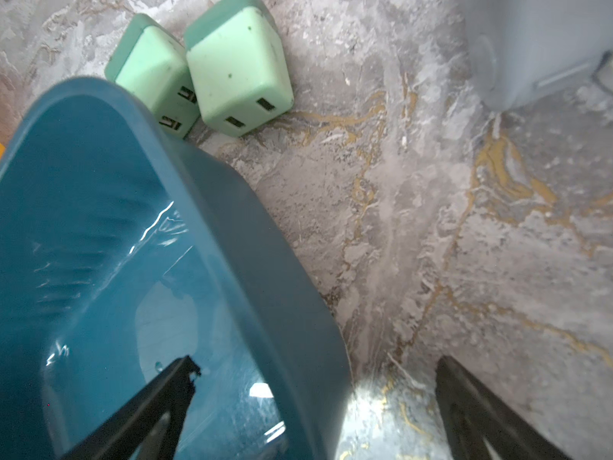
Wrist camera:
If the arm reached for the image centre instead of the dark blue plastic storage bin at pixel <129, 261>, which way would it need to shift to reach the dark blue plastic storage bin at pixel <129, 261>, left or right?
left
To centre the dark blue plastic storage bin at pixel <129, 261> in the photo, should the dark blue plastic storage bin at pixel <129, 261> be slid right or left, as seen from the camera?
right
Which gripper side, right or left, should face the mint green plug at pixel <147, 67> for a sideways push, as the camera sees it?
left
